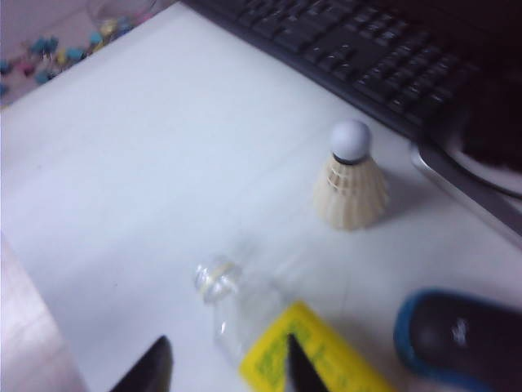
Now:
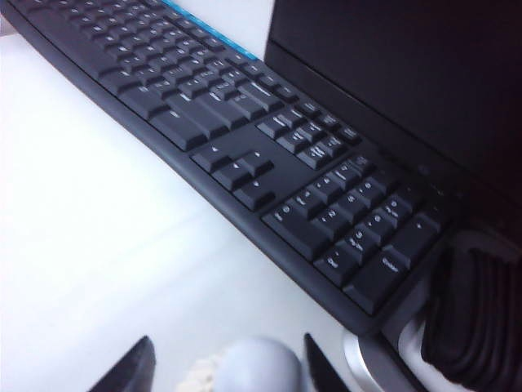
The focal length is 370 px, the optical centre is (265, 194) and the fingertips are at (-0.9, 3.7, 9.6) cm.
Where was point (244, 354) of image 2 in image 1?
[339, 127]
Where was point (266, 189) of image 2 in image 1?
[353, 67]
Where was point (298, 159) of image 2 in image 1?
[375, 43]
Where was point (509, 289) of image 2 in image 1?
out of view
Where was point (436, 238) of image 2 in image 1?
[475, 77]
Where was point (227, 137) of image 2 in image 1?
[324, 38]
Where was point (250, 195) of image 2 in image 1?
[343, 72]
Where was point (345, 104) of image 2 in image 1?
out of view
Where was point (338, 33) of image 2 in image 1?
out of view
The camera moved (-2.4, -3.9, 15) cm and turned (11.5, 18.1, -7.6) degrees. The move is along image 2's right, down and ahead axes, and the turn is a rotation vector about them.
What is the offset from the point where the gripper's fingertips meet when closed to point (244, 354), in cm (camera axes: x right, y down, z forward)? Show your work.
Match in image 1: (339, 127)
Lens distortion: small
Without the rotation = (339, 127) rotated by (-11.5, -18.1, 7.6) degrees = (224, 205)
Parallax in y = 205 − 354 = -149 px
Pixels from centre = 205 − 194 = 11 px
Depth = (focal length × move down − pixels from centre × move ahead) ÷ parallax = (370 × (-3.9) − 11 × 15) ÷ (-149) = (-1443 − 165) ÷ (-149) = -1608 ÷ (-149) = 10.8 cm
Right of the camera = (x − centre x) × depth ÷ focal length = (244 − 265) × 10.8 ÷ 370 = -0.6 cm
Down from the camera = (y − centre y) × depth ÷ focal length = (354 − 194) × 10.8 ÷ 370 = 4.7 cm
From the fingertips = (right, down, depth) − fingertips = (-0.6, 4.7, 10.8) − (-0.9, 3.7, 9.6) = (0.3, 1.0, 1.2) cm
If I closed now, would that point be between the fingertips? maybe
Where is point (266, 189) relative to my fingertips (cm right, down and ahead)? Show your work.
Match in image 1: (353, 67)
Lens distortion: small
Without the rotation = (353, 67) rotated by (-11.5, -18.1, 7.6) degrees = (243, 153)
Parallax in y = 153 − 189 = -36 px
Pixels from centre = 153 − 194 = -41 px
Depth = (focal length × move down − pixels from centre × move ahead) ÷ parallax = (370 × (-3.9) − (-41) × 15) ÷ (-36) = (-1443 − (-615)) ÷ (-36) = -828 ÷ (-36) = 23.0 cm
Right of the camera = (x − centre x) × depth ÷ focal length = (266 − 265) × 23.0 ÷ 370 = 0.1 cm
Down from the camera = (y − centre y) × depth ÷ focal length = (189 − 194) × 23.0 ÷ 370 = -0.3 cm
From the fingertips = (right, down, depth) − fingertips = (0.1, -0.3, 23.0) − (-0.9, 3.7, 9.6) = (1.0, -4.0, 13.4) cm
If I closed now, would that point be between the fingertips? no
